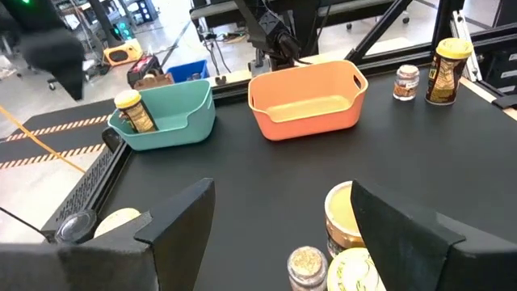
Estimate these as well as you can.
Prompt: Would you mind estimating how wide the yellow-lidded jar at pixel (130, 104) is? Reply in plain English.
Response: About 4.4 centimetres.

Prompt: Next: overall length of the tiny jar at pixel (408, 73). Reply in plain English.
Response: close to 6.9 centimetres

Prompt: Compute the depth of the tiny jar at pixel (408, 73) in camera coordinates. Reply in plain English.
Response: That's 49.6 centimetres.

